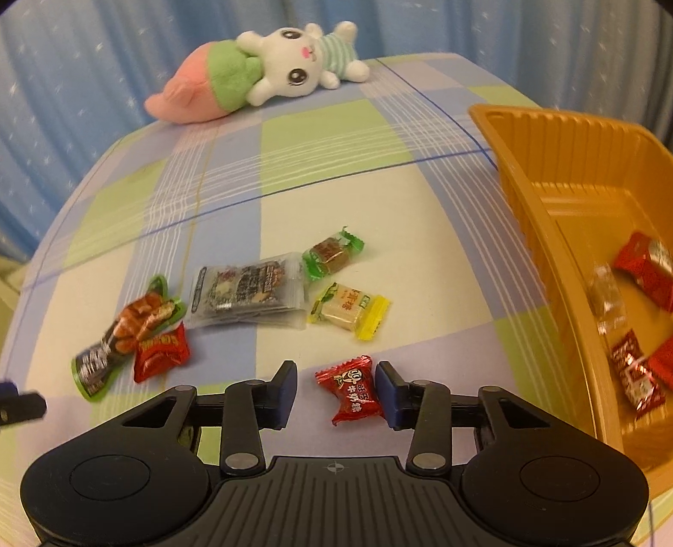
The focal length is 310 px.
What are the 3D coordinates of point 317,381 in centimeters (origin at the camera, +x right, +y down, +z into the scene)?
(-1.0, 5.8, 16.6)

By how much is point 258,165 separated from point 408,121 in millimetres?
176

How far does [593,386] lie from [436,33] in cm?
72.0

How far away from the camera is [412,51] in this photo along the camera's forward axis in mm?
561

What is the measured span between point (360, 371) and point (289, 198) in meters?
0.176

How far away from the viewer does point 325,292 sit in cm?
20.6

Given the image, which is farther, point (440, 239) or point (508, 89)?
point (508, 89)

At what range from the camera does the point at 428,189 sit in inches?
10.08

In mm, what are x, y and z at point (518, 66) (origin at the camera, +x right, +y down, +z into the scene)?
(483, -563, 621)

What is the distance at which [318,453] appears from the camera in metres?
0.147

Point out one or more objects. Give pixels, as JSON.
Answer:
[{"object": "clear wrapper", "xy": [608, 298]}]

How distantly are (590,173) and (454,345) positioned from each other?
22.3cm

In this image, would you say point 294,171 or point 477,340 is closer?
point 477,340

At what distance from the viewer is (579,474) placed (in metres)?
0.041

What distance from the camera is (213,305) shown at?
0.196 metres

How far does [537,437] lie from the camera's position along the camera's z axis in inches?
2.21

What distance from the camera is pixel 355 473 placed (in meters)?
0.052

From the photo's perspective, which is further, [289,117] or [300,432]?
[289,117]
